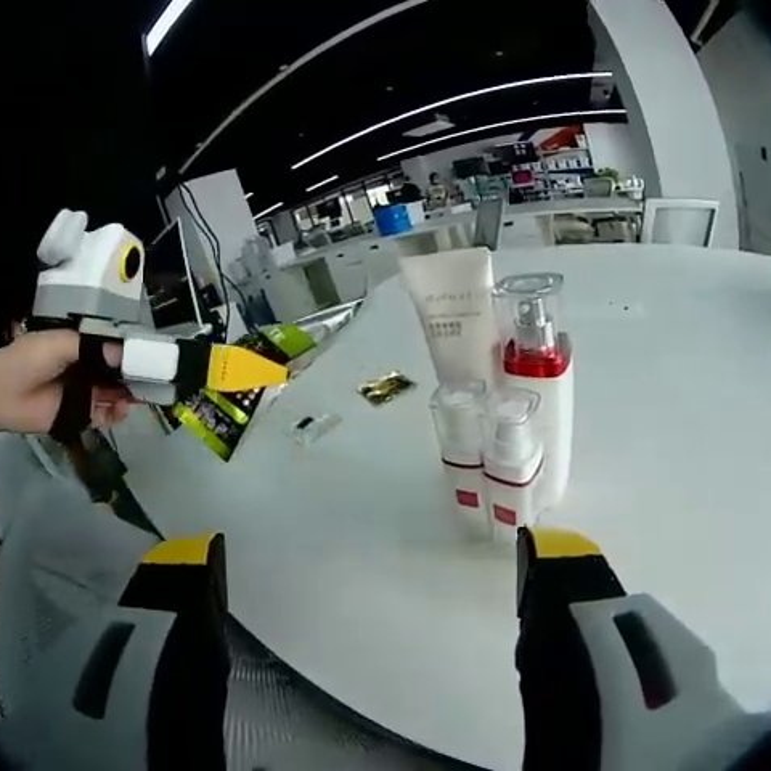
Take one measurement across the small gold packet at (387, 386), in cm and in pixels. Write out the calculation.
True size ≈ 6.2 cm
Opposite edges: (365, 398), (405, 377)
Apparent size = √((405 - 365)² + (398 - 377)²) = 45 px
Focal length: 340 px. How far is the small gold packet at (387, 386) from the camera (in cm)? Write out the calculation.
Depth = focal length × true size / apparent size = 340 × 6.2 / 45 = 46.8 cm
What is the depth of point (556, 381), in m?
0.16
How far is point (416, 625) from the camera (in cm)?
17.5
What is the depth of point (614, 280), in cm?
53.8
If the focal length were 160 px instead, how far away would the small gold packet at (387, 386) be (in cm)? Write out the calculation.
Depth = focal length × true size / apparent size = 160 × 6.2 / 45 = 22.0 cm
